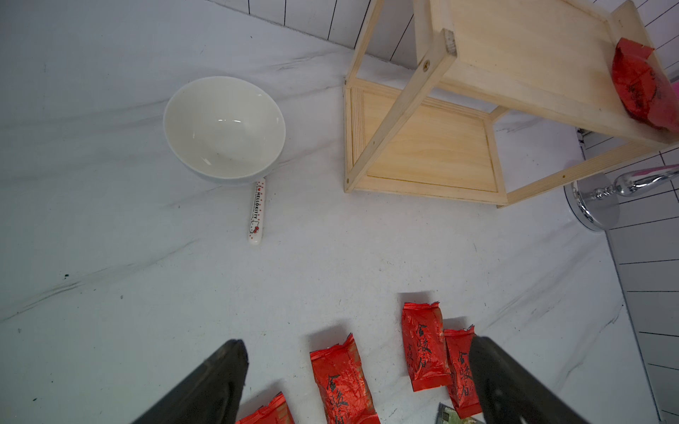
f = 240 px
How do I reposition the tool tip sideways and up or down so it's aimed at the white bowl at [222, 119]?
1: left 16.0 centimeters; down 5.1 centimeters 2: left 16.0 centimeters; up 5.1 centimeters 3: right 16.0 centimeters; up 5.1 centimeters 4: right 16.0 centimeters; down 5.1 centimeters
2

wrist view, how much up or down to line the jaws with the red tea bag at [336, 363]?
1: up 17.3 centimeters 2: down 17.3 centimeters
2

Does the red tea bag at [336, 363] lie on the left-hand or right-hand side of the gripper?
1: left 2: right
1

